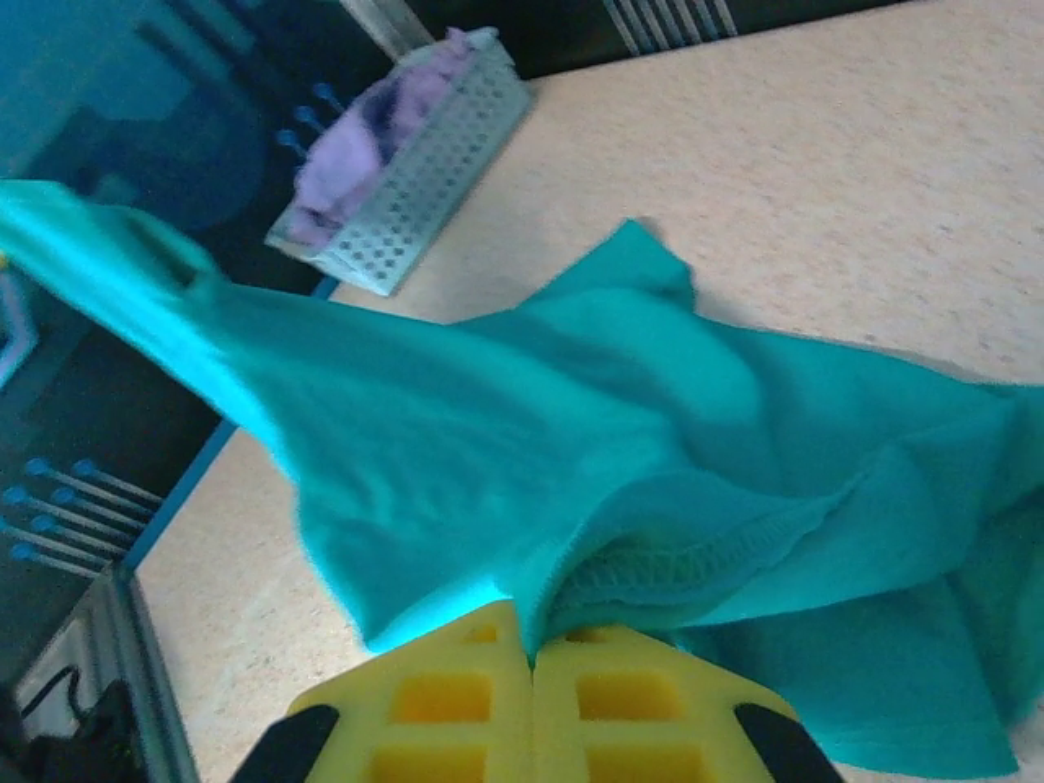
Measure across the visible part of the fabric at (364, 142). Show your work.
True span ~ 28.1 cm
Edges: (287, 232), (459, 32)
Span in the image = sqrt((459 - 287)**2 + (232 - 32)**2) = 264 px
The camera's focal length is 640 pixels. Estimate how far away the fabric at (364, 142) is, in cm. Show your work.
Depth = focal length * true span / span in the image = 640 * 28.1 / 264 = 68.1 cm
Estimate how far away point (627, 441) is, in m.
0.324
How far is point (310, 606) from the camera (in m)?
0.476
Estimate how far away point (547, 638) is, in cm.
7.8
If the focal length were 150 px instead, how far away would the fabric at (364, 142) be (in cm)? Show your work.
Depth = focal length * true span / span in the image = 150 * 28.1 / 264 = 16.0 cm
